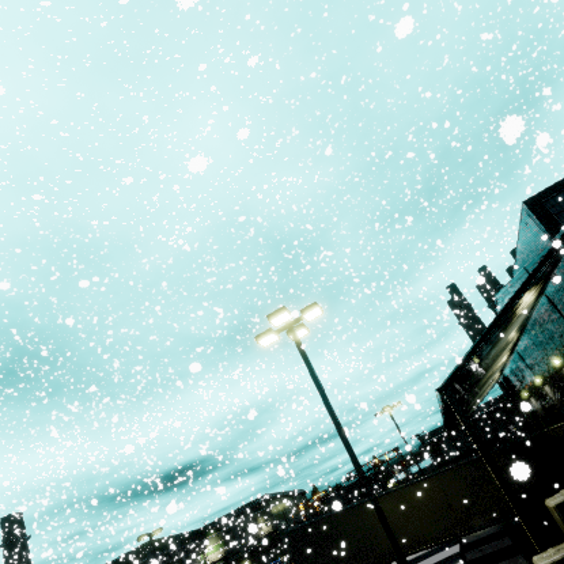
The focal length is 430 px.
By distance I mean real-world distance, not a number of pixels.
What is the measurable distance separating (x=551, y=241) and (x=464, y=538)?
2003 cm

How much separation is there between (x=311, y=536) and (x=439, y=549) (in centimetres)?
823

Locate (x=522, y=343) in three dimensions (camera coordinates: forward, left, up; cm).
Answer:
(2339, -1373, -359)

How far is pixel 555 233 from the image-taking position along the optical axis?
15493 millimetres

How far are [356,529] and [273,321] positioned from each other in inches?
453

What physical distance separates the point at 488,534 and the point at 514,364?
35.4 ft

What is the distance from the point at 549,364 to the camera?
20.9 metres

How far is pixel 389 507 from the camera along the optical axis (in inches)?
720

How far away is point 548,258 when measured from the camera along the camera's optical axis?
1225cm

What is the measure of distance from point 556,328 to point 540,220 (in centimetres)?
522

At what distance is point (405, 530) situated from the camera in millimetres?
17662

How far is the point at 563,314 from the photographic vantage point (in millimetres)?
16552

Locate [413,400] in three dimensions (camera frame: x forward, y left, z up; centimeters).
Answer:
(774, -249, -225)

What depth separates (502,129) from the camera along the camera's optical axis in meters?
3.17

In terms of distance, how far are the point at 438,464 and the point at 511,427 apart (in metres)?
14.1

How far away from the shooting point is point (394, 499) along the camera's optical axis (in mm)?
18329

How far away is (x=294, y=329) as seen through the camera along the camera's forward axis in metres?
14.7

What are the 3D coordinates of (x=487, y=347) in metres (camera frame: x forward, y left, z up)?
(13.16, -6.56, -2.14)
